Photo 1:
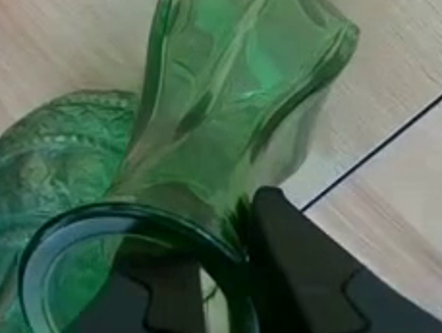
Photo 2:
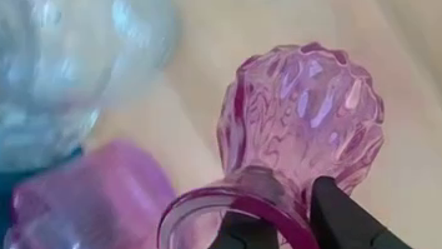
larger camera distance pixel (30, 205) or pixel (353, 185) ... pixel (30, 205)
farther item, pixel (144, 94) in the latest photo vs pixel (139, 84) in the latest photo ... pixel (144, 94) in the latest photo
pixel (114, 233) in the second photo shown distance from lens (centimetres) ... 20.4
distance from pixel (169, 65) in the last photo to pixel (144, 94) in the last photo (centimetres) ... 2.7
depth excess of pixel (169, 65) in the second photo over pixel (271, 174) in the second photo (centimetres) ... 11.3
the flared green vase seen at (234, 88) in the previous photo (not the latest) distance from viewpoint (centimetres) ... 12.7
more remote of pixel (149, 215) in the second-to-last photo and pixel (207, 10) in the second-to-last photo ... pixel (207, 10) in the second-to-last photo
